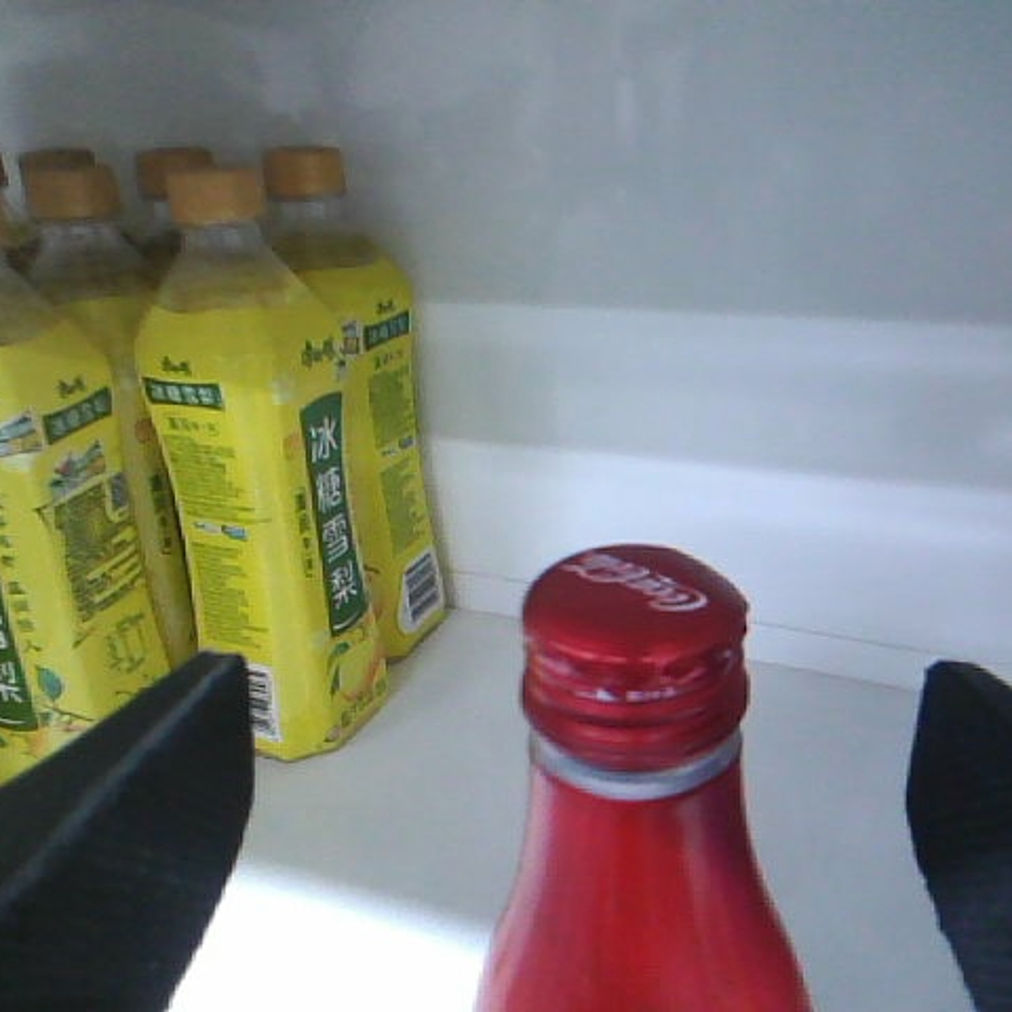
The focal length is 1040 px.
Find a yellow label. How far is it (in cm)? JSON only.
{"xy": [243, 384], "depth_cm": 33.7}
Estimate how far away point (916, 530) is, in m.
0.39
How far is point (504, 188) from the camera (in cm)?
40.5
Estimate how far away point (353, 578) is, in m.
0.40
